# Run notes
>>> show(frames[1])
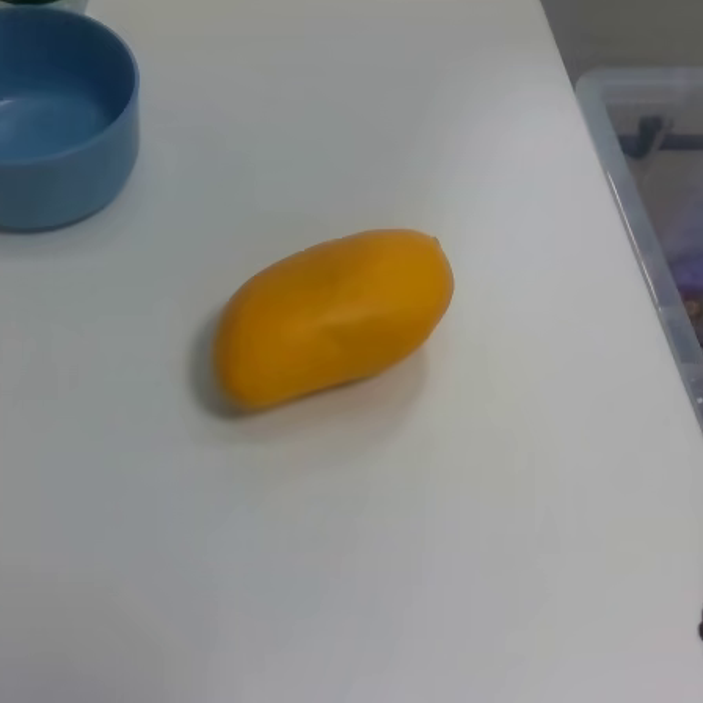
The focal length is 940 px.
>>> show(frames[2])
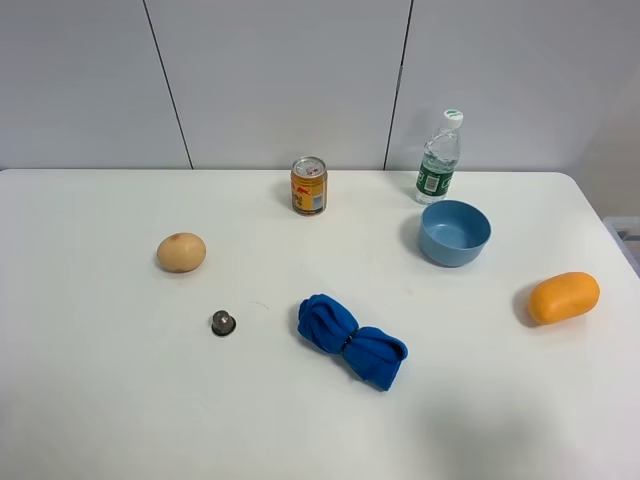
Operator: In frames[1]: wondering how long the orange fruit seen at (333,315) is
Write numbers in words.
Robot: eleven centimetres
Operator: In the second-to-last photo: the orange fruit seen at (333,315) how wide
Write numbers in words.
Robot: six centimetres
